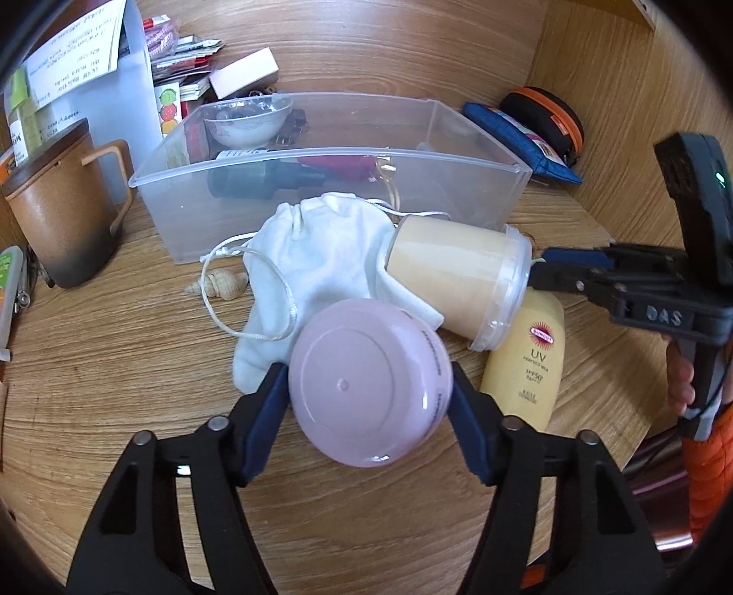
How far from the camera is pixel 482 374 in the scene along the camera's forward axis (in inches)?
5.79

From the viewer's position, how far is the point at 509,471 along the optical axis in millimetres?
53

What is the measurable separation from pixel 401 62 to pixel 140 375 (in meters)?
0.458

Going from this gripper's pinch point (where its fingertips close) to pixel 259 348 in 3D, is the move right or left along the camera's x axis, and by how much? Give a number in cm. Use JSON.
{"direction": "left", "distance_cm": 4.6}

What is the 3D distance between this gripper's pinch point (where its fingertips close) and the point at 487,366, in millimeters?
64

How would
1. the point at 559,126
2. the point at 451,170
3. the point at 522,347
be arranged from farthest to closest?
the point at 559,126 → the point at 451,170 → the point at 522,347

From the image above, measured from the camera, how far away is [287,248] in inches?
4.61

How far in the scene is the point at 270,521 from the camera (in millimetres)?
88

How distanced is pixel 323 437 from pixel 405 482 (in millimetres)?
52

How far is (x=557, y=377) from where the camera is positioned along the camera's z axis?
0.122 metres

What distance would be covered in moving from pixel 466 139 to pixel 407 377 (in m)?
0.231

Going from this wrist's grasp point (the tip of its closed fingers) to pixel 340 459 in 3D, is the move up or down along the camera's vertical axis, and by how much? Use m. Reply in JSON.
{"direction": "down", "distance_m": 0.024}

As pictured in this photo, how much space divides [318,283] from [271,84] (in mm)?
329

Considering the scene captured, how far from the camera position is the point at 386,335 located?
0.286 feet

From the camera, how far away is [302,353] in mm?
99

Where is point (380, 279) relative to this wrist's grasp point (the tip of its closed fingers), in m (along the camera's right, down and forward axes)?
(0.007, -0.043, 0.002)

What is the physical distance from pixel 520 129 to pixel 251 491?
0.468m

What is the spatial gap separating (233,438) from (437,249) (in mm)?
113

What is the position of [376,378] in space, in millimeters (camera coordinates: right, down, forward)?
(3, 26, 85)

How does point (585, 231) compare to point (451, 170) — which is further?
point (585, 231)

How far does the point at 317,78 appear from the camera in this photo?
0.956 ft

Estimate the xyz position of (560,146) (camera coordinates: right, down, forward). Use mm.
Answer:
(277, -216, 290)

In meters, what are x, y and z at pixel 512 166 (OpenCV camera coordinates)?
(0.100, -0.089, 0.160)

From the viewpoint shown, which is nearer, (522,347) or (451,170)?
(522,347)

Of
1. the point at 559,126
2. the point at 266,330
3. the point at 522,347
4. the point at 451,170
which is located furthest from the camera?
the point at 559,126

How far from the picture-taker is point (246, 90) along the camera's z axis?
228 mm

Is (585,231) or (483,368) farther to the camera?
(585,231)
